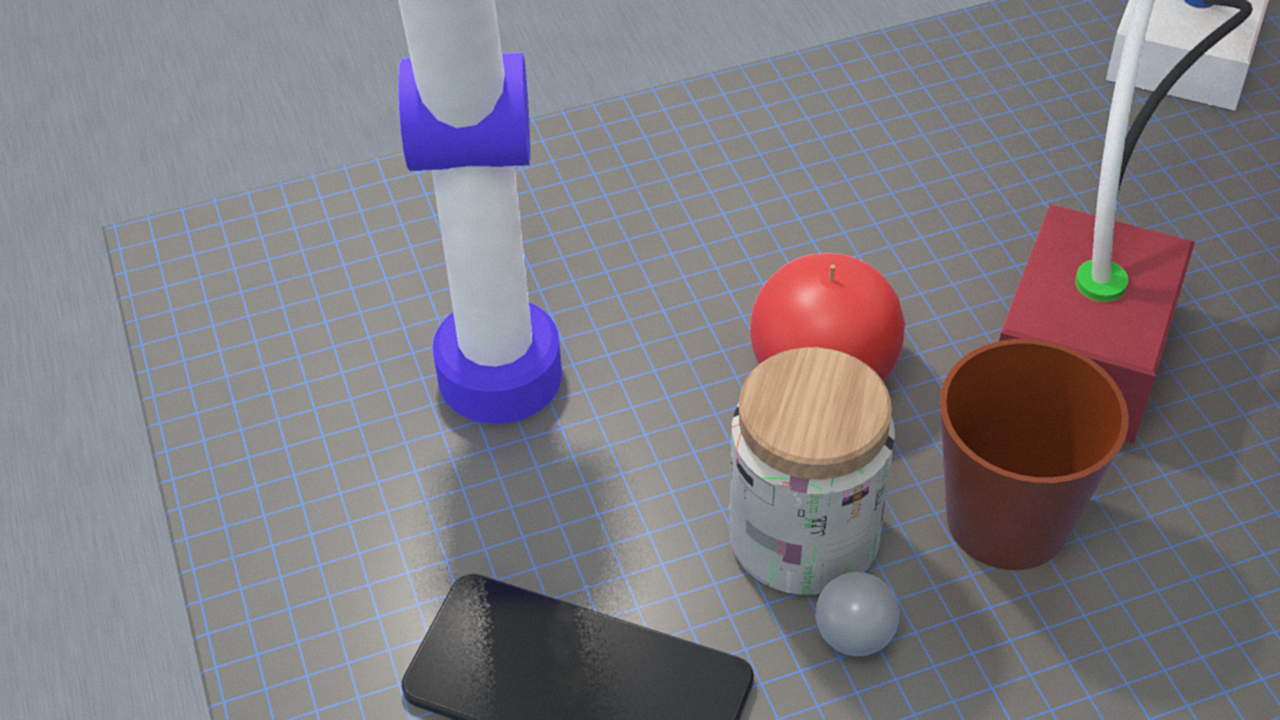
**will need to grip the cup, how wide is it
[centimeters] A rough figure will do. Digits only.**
8

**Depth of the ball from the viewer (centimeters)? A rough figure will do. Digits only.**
81

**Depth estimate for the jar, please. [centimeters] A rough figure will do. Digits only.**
78

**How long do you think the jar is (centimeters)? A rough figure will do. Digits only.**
12

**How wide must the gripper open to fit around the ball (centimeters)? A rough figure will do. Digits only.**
4

